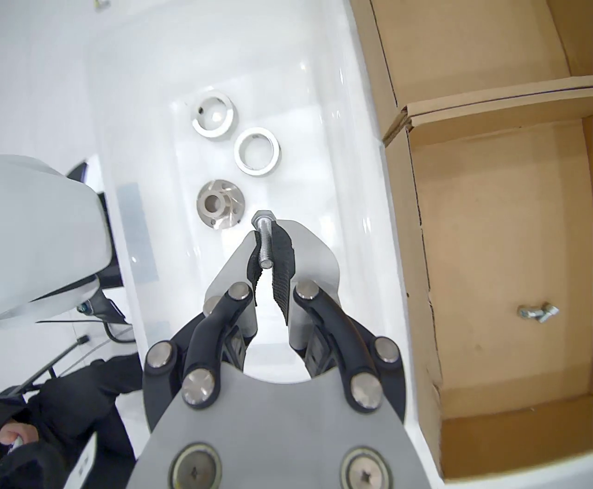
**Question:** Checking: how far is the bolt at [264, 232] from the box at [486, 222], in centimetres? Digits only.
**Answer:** 22.7

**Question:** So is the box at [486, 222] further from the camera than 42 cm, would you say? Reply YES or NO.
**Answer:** NO

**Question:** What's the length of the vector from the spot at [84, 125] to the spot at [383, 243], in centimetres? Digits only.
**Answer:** 152.4

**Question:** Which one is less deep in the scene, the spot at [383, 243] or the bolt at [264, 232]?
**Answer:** bolt at [264, 232]

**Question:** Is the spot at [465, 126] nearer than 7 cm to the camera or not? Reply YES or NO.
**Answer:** NO

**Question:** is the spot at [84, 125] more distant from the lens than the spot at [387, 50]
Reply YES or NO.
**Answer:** YES

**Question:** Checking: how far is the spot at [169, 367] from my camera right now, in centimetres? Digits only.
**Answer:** 6.6

